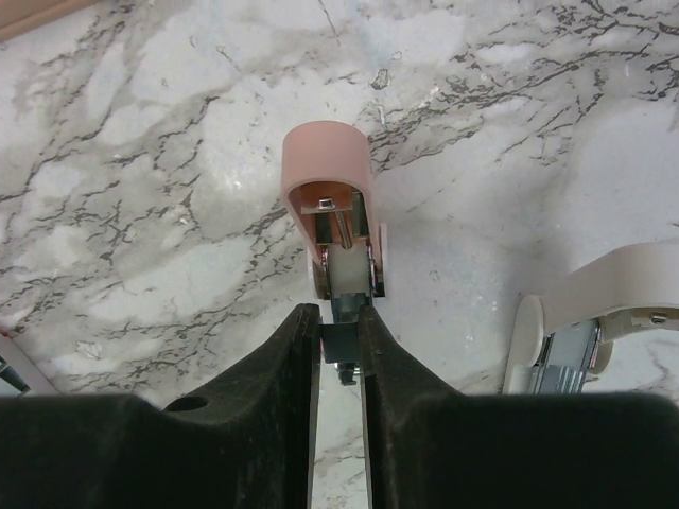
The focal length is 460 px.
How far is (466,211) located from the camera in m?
0.170

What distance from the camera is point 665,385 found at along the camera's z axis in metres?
0.175

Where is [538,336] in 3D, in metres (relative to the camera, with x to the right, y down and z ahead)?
(0.067, 0.028, 0.153)

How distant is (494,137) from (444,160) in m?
0.020

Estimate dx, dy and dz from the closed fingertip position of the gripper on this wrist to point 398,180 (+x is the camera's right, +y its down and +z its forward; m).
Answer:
(0.022, -0.047, 0.021)

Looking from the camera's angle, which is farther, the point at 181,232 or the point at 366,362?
the point at 181,232

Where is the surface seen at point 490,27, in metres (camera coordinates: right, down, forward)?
(0.052, -0.079, 0.157)

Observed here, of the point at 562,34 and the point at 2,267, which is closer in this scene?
the point at 562,34

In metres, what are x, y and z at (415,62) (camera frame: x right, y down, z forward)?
(0.027, -0.068, 0.162)

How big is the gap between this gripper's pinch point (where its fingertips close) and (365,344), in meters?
0.043

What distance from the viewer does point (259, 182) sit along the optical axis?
0.177 meters

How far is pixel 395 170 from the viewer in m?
0.170

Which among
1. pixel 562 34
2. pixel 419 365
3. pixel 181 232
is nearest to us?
pixel 419 365

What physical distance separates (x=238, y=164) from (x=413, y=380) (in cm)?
12.0

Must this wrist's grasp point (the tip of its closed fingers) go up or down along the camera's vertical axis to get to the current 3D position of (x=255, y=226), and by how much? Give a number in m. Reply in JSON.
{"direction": "up", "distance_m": 0.031}

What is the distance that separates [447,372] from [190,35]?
161 millimetres

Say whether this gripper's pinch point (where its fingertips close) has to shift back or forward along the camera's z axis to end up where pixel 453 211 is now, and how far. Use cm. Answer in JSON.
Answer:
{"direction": "forward", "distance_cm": 2.2}

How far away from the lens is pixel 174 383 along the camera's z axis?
0.198 m

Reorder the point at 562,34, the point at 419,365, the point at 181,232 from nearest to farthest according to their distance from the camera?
the point at 419,365 < the point at 562,34 < the point at 181,232

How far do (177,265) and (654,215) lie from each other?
0.598 feet

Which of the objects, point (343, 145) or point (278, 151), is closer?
point (343, 145)

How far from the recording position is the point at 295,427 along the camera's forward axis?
3.57 inches

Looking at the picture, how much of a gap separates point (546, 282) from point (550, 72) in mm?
76

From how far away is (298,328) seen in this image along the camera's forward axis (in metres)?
0.119

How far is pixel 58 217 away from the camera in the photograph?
18.8 cm

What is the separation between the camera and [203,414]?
66mm

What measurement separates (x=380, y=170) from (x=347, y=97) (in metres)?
0.029
